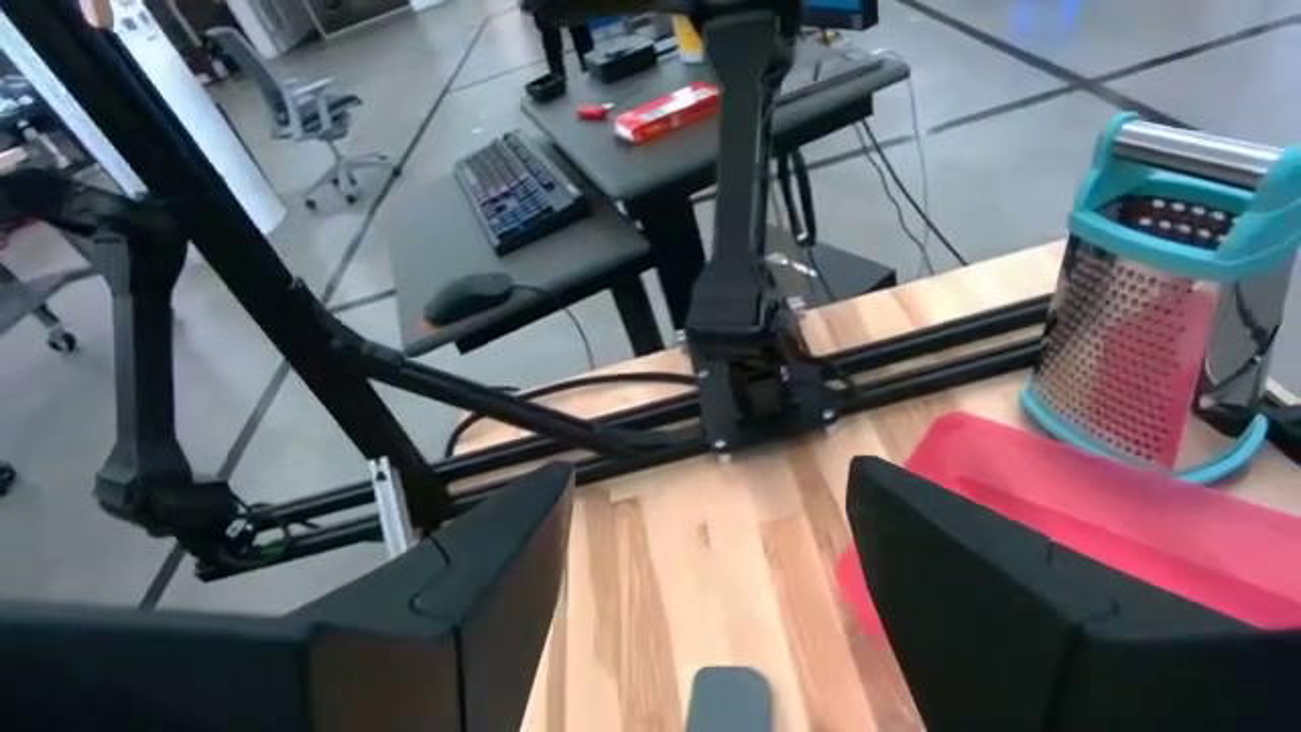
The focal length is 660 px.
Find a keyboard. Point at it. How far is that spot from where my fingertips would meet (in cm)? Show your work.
Where the fingertips would meet: pixel (714, 482), depth: about 10.9 cm
Keyboard: pixel (519, 194), depth: about 106.1 cm
Ahead = object depth - fingertip depth = 106.1 - 10.9 = 95.2 cm
Right of the fingertips: about -22.1 cm
Down from the fingertips: about -30.2 cm
Straight-line distance = sqrt(ahead^2 + right^2 + down^2) = sqrt(95.2^2 + (-22.1)^2 + (-30.2)^2) = 102.3 cm
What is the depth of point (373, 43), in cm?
583.7
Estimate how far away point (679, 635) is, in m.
0.526
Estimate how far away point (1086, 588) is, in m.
0.062
